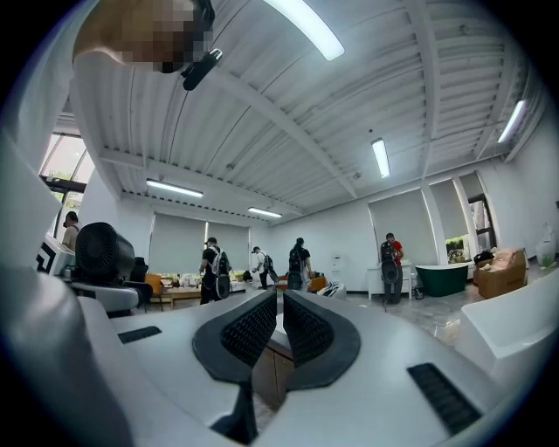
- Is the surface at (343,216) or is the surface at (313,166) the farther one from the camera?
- Looks like the surface at (343,216).
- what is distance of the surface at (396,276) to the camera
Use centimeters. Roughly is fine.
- 186 centimetres, roughly.
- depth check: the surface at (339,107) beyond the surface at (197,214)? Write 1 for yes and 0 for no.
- 0
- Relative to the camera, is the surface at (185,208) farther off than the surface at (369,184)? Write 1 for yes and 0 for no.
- 1
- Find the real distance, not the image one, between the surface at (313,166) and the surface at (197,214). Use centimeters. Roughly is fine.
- Just about 365 centimetres.
